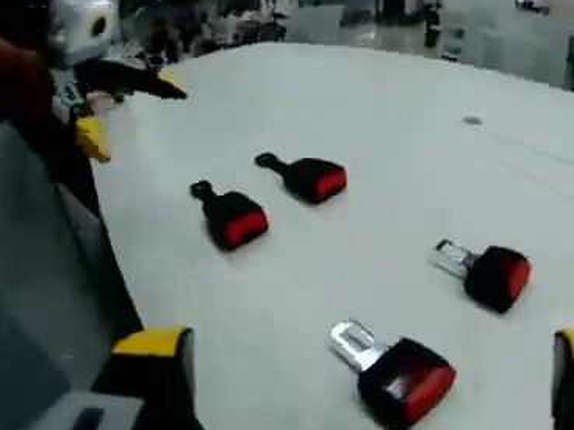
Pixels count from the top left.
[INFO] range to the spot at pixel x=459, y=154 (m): 0.54
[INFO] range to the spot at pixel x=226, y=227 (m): 0.37
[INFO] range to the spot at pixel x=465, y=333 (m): 0.22
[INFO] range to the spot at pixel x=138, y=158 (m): 0.78
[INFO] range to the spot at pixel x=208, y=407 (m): 0.21
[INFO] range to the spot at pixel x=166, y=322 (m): 0.29
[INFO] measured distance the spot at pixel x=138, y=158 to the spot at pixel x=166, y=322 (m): 0.61
